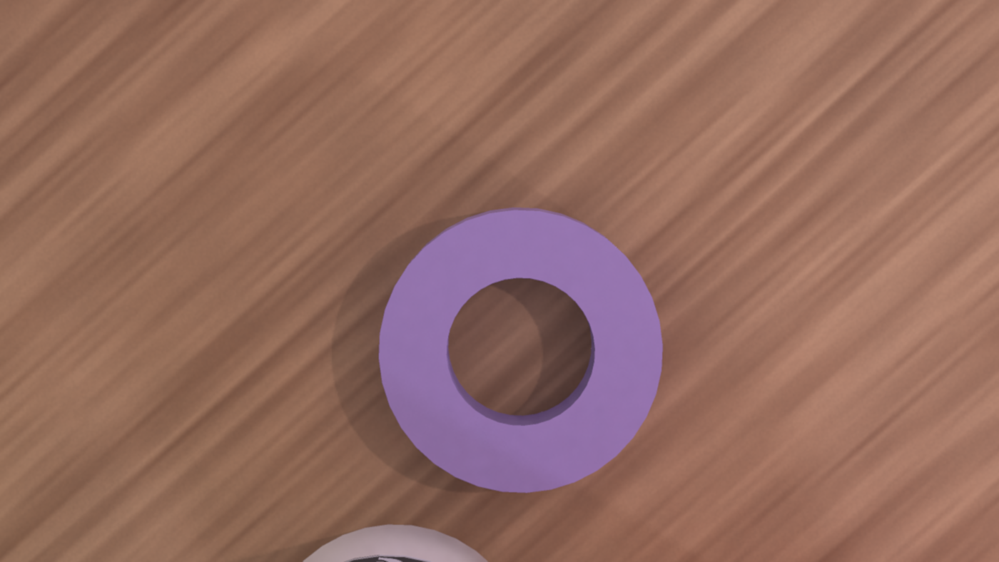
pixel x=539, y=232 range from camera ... 53.0 centimetres.
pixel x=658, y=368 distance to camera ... 53.2 centimetres.
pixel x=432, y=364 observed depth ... 53.2 centimetres.
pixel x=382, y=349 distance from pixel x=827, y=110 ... 11.2 centimetres.
